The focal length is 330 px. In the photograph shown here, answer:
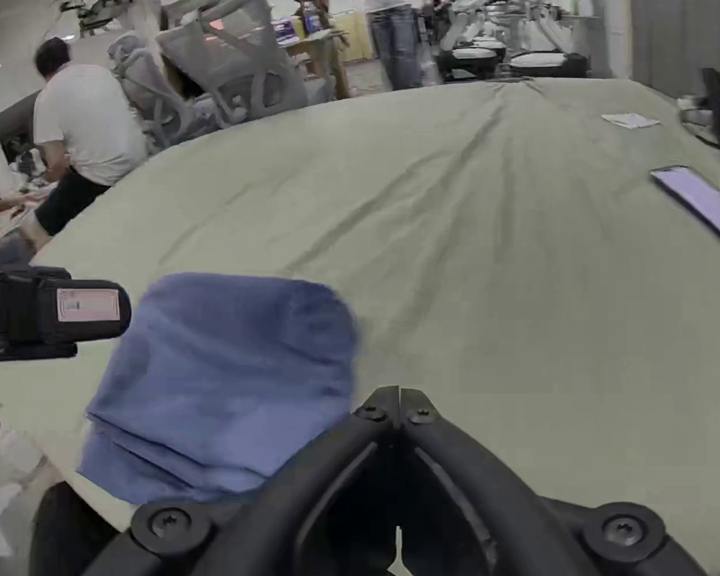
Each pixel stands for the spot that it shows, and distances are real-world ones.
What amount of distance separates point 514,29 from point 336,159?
12.096 feet

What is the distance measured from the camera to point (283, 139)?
742mm

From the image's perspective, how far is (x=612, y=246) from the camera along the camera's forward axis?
24.0cm

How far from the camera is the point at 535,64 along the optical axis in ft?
6.46

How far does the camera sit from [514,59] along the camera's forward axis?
213.6 cm

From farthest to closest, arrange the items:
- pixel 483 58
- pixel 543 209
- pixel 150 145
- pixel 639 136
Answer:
pixel 483 58, pixel 150 145, pixel 639 136, pixel 543 209

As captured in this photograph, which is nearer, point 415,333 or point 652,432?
point 652,432

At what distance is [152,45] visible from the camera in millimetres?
1145

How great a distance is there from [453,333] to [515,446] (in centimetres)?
9.4

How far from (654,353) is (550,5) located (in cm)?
308.8

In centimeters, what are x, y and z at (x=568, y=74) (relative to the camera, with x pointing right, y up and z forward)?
(165.5, 170.8, 188.8)

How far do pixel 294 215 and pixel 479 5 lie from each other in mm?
3582

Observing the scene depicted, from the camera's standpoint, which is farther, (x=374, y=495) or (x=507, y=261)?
(x=507, y=261)

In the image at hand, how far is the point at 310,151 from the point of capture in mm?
605

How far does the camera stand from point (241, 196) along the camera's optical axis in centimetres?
52.1

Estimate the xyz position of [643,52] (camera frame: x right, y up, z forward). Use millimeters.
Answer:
(794, 656, 512)

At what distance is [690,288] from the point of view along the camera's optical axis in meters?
0.18

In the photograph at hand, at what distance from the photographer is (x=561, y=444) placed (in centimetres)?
15.2

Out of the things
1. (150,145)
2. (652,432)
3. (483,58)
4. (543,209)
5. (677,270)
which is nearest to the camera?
(652,432)

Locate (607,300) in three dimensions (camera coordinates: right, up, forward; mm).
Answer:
(190, -15, 206)

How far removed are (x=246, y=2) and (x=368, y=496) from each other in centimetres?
123.0

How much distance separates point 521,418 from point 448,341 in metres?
0.08

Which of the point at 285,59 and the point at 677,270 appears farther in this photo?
the point at 285,59
